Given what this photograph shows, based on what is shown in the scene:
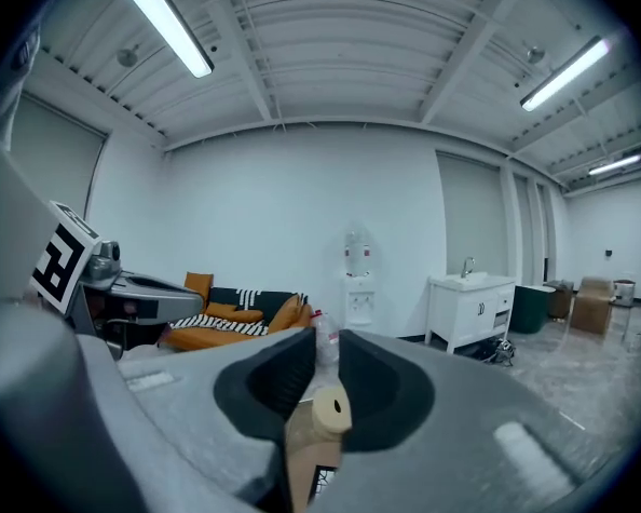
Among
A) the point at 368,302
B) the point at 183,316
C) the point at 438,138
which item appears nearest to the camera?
the point at 183,316

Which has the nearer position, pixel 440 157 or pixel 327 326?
pixel 327 326

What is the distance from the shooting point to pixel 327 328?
1.60 metres

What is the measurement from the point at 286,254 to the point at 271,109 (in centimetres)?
185.7

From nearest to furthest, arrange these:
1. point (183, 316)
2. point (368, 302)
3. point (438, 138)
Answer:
point (183, 316)
point (368, 302)
point (438, 138)

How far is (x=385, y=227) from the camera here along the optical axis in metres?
1.81

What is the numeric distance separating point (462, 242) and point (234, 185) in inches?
126.07

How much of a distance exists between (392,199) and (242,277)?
205.7cm

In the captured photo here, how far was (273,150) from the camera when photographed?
186.3 cm

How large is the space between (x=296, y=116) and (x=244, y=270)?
2.03 metres

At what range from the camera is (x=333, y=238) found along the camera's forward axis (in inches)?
72.71

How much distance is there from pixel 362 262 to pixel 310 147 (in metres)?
1.57

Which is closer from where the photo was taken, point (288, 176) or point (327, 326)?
point (327, 326)

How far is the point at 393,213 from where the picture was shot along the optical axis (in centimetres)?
180.3

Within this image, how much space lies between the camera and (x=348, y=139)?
180.8 cm

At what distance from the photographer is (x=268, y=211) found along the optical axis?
188.1cm

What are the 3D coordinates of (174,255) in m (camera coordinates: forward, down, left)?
(1.960, 0.014, 2.146)

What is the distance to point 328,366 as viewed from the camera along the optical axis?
4.852 ft

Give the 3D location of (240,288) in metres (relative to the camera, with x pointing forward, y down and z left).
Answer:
(1.906, 0.407, 0.991)

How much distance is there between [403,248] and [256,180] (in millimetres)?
1995

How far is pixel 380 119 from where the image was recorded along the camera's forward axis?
158.5 centimetres

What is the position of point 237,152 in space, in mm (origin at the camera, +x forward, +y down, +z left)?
(1890, -1418, 1157)
